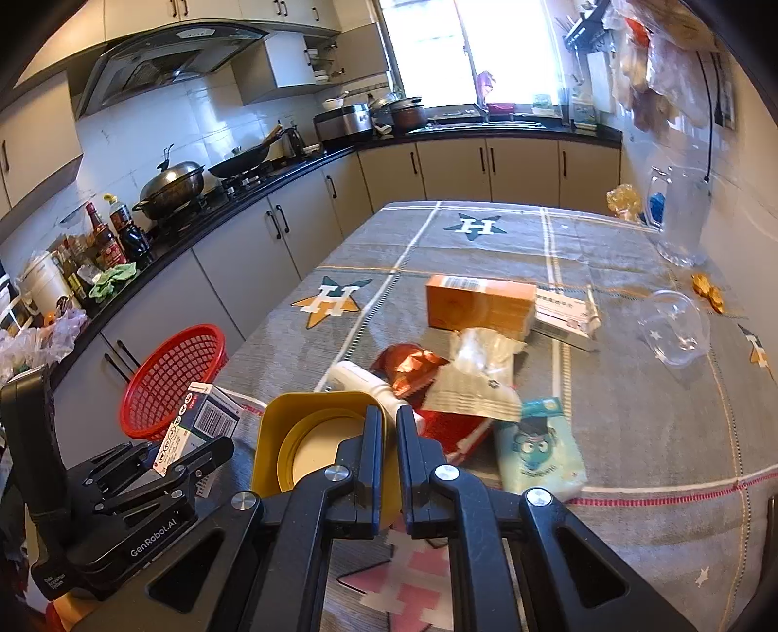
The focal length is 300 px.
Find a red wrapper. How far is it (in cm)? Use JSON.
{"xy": [409, 367], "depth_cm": 21.6}
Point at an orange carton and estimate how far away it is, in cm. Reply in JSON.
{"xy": [460, 304], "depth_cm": 27.1}
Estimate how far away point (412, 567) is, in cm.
14.2
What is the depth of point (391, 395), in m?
0.207
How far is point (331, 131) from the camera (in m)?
1.406
